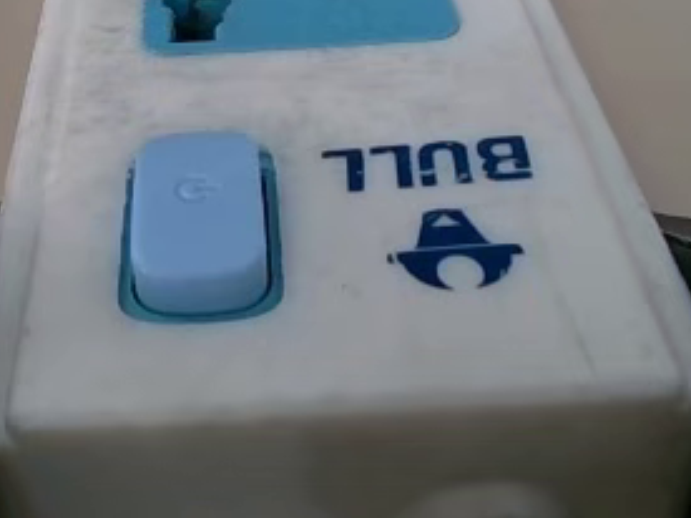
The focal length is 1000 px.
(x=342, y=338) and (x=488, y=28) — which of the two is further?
(x=488, y=28)

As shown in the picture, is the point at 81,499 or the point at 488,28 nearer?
the point at 81,499

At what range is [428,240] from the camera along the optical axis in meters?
0.08

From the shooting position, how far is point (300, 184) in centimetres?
8.3

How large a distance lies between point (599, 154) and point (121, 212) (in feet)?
0.13

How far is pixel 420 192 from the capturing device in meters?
0.08

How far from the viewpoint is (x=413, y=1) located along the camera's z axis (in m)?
0.10

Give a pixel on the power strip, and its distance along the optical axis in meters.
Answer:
(310, 119), 0.088 meters

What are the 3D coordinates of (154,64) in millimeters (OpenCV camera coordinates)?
(-19, -19, 94)

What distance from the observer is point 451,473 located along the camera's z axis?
2.91 inches

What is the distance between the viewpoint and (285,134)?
8.7 cm

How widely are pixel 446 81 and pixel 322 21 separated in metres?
0.01

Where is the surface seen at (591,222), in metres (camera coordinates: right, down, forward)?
(0.019, -0.003, 0.081)

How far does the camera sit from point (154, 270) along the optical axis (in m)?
0.07

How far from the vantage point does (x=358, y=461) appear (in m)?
0.07

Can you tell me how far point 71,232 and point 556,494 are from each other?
4.2cm

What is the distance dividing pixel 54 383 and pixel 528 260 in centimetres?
3.6
